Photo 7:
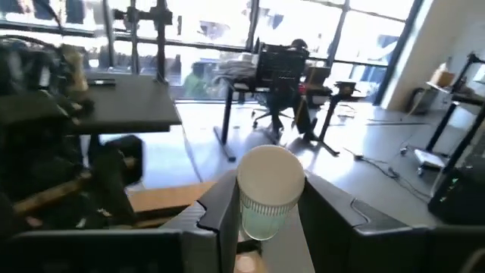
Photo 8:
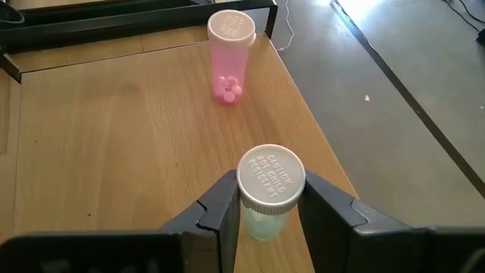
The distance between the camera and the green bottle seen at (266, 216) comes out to 0.3 feet.
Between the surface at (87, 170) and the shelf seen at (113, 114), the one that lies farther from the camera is the shelf seen at (113, 114).
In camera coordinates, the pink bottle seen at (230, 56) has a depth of 0.5 feet.
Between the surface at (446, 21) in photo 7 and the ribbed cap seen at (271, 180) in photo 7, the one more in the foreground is the ribbed cap seen at (271, 180) in photo 7.
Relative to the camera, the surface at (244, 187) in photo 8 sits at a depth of 0.3 feet.
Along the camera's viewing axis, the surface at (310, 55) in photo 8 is 5.6 feet out.
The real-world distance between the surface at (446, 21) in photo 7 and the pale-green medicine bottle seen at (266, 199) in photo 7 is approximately 20.0 feet.
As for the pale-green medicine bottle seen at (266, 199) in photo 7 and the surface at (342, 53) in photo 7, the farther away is the surface at (342, 53) in photo 7.
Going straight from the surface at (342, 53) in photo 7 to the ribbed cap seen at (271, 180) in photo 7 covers 16.6 feet.
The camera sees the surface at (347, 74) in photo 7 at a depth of 15.9 feet.
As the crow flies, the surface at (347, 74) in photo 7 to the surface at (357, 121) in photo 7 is 3.5 feet.
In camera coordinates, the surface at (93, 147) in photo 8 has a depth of 0.5 feet.
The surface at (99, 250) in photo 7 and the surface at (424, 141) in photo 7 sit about 16.0 feet from each other.
